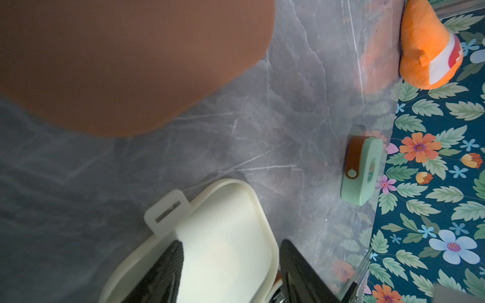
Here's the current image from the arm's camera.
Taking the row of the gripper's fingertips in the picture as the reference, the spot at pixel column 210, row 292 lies below it.
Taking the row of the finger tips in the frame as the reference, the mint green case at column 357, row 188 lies above it.
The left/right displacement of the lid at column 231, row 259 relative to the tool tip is 0.2 centimetres to the left.
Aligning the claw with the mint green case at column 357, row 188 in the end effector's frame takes 19.7 centimetres to the right and 8.2 centimetres down.
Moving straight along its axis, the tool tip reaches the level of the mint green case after 15.3 centimetres.
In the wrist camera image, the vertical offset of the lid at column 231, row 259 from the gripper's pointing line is 4.0 centimetres down.
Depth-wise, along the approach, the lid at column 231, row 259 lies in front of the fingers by 1.9 centimetres.
